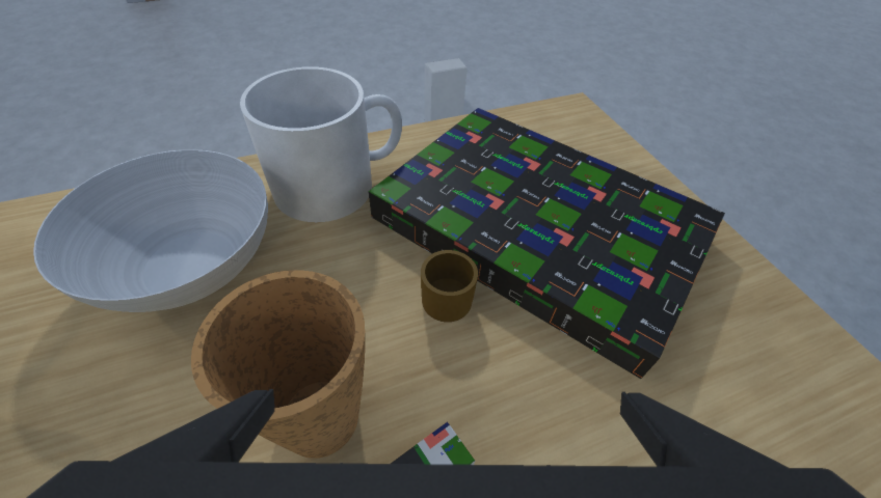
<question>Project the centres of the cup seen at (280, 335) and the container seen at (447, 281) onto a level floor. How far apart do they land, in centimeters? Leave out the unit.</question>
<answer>12.6</answer>
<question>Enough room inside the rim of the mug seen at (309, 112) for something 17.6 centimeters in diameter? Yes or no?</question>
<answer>No.</answer>
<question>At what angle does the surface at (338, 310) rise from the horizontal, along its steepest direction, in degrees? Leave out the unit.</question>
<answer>84</answer>
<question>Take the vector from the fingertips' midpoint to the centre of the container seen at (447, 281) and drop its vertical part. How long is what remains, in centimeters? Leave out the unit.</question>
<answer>14.7</answer>
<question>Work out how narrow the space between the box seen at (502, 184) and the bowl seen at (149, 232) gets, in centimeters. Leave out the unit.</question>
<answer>8.4</answer>
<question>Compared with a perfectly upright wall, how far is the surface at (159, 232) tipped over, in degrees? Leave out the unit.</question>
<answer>51</answer>
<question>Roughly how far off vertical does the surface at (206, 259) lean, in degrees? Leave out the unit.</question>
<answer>90</answer>
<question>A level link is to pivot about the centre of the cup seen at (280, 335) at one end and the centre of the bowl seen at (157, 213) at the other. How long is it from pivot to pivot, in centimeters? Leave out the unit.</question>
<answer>17.6</answer>
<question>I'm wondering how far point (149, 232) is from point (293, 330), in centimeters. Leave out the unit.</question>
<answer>20.3</answer>
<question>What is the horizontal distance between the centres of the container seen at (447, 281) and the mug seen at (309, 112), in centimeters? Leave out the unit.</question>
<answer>17.8</answer>
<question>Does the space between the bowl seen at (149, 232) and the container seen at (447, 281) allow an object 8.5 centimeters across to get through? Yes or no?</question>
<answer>Yes.</answer>
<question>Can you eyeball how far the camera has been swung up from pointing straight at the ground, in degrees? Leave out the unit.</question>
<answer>41</answer>
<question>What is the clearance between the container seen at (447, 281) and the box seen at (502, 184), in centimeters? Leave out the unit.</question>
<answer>1.0</answer>
